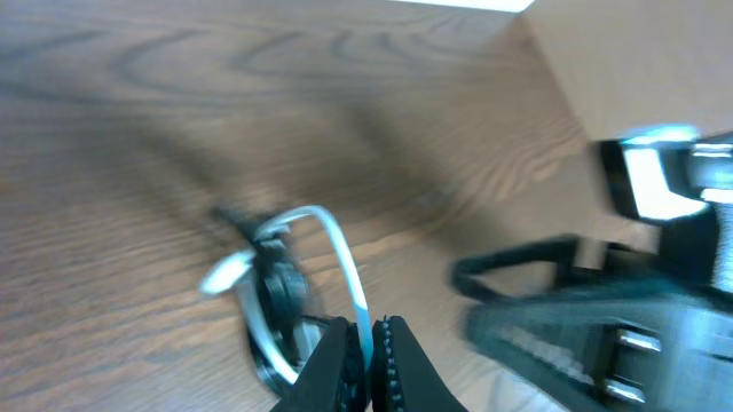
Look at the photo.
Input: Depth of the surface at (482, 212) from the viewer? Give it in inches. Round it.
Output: It's 20 inches away.
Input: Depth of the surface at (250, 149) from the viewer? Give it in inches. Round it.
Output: It's 14 inches away.
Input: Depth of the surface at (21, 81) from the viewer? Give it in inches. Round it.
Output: It's 11 inches away.
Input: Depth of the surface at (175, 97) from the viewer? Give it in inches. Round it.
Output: It's 13 inches away.
